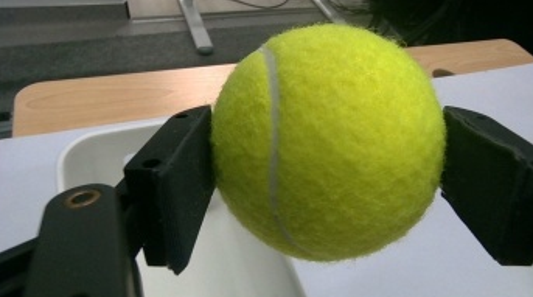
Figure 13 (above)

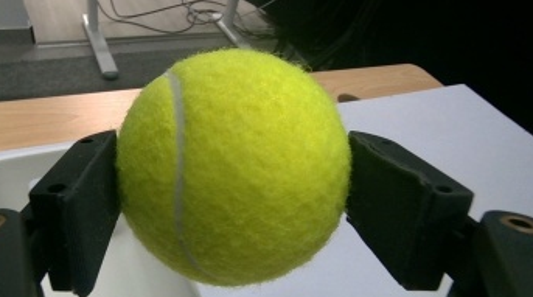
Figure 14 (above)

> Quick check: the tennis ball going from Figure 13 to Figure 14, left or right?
left
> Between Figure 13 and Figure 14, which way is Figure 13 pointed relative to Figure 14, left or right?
left
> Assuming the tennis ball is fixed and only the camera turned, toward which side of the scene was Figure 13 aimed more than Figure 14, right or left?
left
